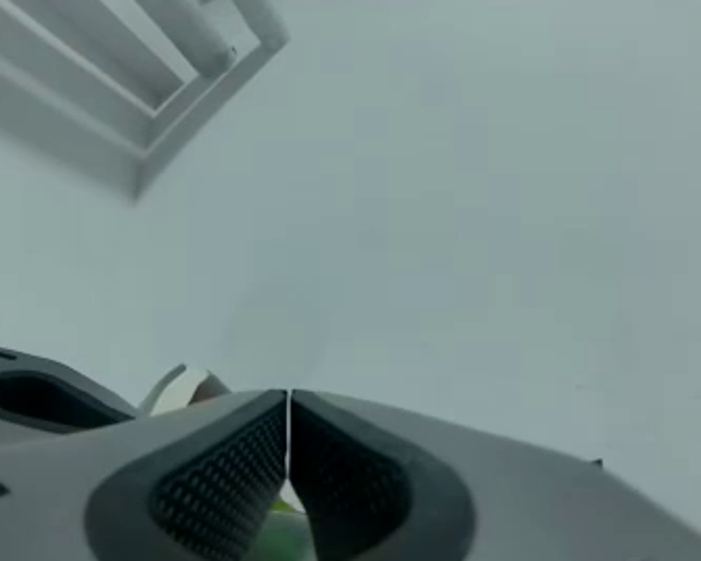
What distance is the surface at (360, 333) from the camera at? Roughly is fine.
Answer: 518mm
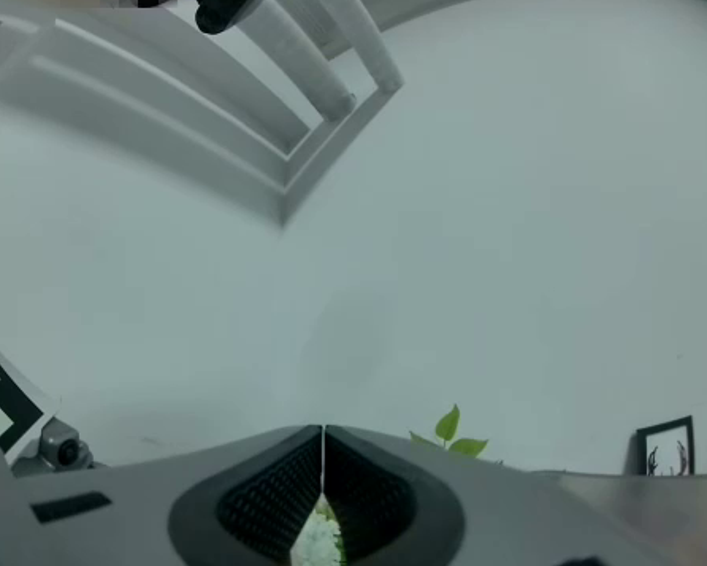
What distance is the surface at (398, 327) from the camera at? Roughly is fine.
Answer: 500mm
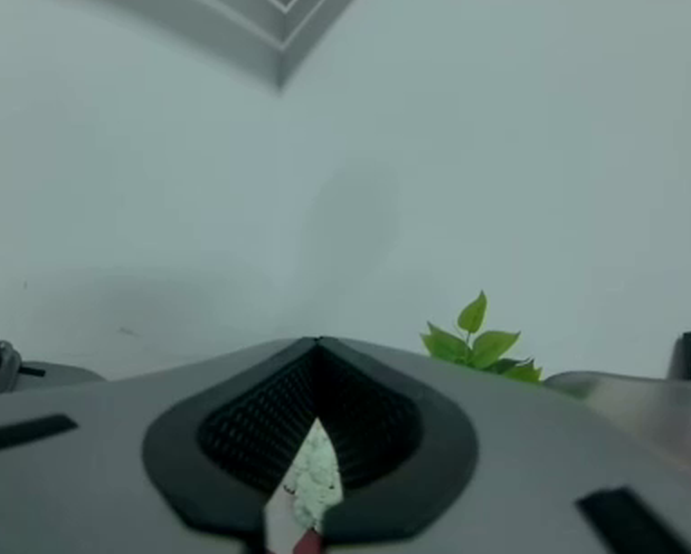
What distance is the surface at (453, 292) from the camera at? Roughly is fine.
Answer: 468mm
